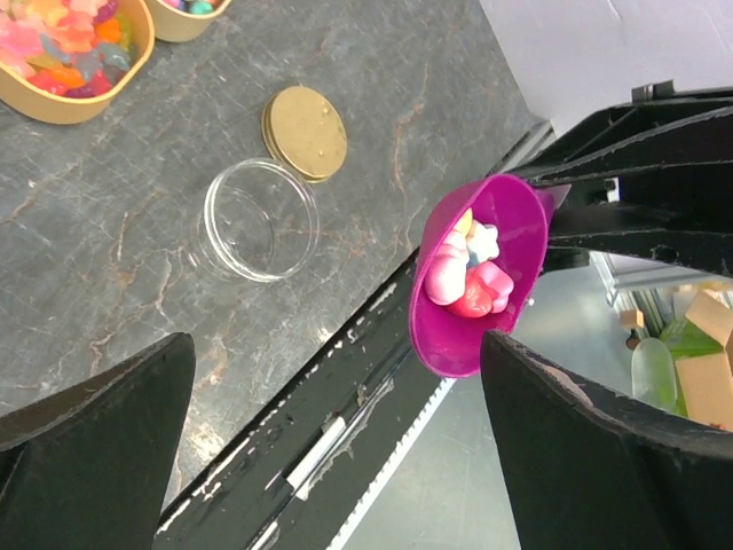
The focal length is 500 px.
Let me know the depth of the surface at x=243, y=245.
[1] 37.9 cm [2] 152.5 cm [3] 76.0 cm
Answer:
[1]
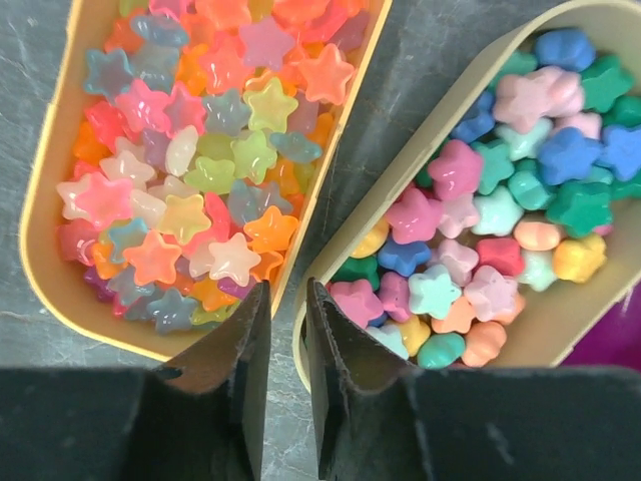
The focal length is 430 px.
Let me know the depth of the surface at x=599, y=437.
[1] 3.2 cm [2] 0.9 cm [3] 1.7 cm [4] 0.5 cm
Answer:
[1]
